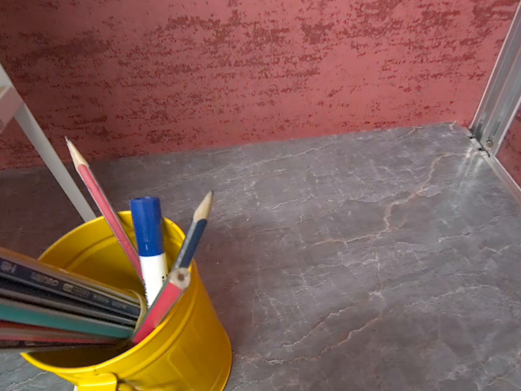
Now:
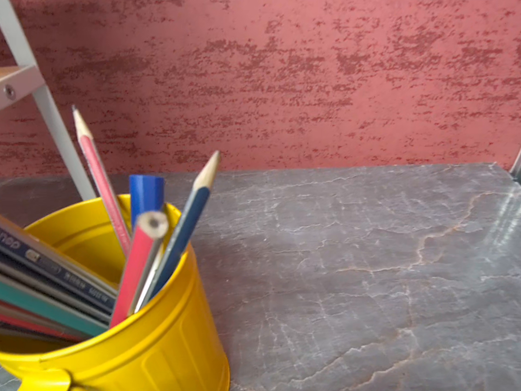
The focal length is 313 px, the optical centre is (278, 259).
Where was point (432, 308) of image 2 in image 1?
[397, 271]
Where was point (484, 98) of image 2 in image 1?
[444, 59]
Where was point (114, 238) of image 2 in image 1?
[118, 249]
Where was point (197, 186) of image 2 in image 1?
[196, 215]
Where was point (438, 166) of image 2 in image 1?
[403, 129]
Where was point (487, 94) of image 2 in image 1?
[447, 55]
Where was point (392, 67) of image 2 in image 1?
[355, 34]
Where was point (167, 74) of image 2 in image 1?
[130, 54]
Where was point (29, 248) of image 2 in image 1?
[64, 282]
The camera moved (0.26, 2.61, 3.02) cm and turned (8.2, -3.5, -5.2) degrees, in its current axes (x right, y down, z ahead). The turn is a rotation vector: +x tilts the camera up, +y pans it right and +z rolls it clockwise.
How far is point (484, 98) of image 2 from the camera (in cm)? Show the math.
Match in image 1: (444, 59)
Lens distortion: small, but non-square pixels can throw off triangulation
Depth by eye ≈ 38.3 cm
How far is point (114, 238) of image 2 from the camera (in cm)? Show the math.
Match in image 1: (118, 249)
Lens distortion: small
Without the rotation = (118, 249) rotated by (-8.2, 3.5, 5.2) degrees = (141, 280)
Parallax in y = 280 - 238 = 42 px
Pixels from centre = 280 - 259 = 21 px
Depth = (focal length * move down - pixels from centre * move ahead) / parallax = (313 * 2.61 - 21 * 3.02) / 42 = (816.93 - 63.42) / 42 = 753.51 / 42 = 17.9 cm
